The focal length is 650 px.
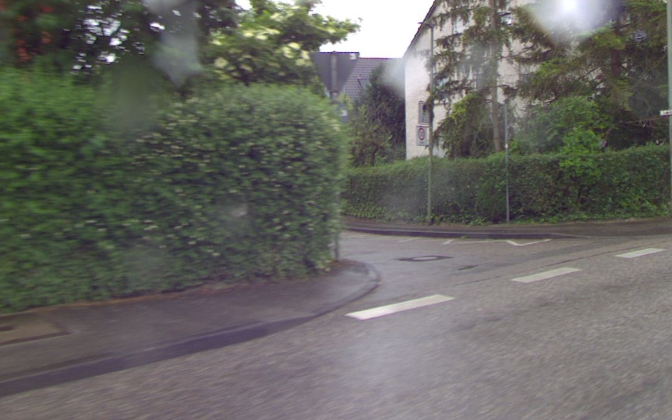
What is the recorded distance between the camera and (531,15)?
60.0 feet

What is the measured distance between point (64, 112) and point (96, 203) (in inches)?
35.8

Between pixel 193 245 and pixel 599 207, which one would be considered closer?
pixel 193 245

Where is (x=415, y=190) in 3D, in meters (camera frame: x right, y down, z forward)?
(2.58, -0.64, 21.46)

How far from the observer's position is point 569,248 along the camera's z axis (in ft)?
38.0

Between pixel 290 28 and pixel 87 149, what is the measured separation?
18.1 ft

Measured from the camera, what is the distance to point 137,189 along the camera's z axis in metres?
6.37

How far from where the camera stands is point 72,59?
7034 millimetres

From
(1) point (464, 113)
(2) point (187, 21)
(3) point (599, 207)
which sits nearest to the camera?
(2) point (187, 21)

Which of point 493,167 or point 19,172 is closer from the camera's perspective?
point 19,172

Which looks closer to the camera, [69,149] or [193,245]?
[69,149]

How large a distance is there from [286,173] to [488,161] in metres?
11.1

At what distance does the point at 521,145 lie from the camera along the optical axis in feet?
59.7

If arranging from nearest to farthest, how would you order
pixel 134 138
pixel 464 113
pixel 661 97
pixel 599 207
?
pixel 134 138 → pixel 599 207 → pixel 661 97 → pixel 464 113

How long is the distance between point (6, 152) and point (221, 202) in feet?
7.76

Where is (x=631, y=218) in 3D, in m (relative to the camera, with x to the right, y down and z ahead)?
(7.00, 0.17, 15.98)

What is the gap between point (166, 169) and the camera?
6.58 m

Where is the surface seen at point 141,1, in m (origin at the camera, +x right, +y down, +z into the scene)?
(-2.05, -2.10, 6.54)

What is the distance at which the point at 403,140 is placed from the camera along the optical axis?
33.2 m

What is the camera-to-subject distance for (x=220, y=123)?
6.95m

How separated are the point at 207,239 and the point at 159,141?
1187 millimetres

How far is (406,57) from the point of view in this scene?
99.5 ft

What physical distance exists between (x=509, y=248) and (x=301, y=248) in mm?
5251
